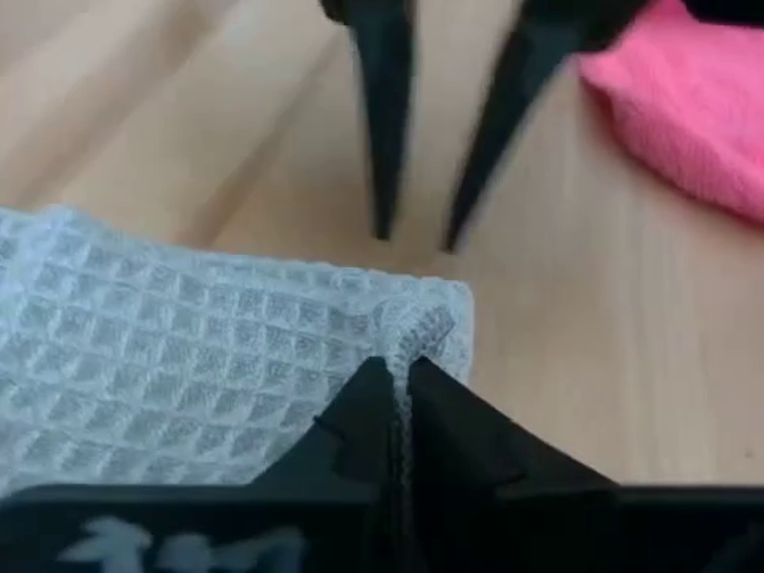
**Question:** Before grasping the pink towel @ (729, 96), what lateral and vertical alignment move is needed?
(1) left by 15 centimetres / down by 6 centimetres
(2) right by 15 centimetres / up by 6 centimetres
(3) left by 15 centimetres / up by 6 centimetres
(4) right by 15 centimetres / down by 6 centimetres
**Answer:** (2) right by 15 centimetres / up by 6 centimetres

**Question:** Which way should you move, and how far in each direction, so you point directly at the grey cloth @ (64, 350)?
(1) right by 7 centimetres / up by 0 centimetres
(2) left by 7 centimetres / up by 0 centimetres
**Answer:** (2) left by 7 centimetres / up by 0 centimetres

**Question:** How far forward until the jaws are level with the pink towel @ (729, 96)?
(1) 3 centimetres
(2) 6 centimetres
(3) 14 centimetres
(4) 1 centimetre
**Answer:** (3) 14 centimetres

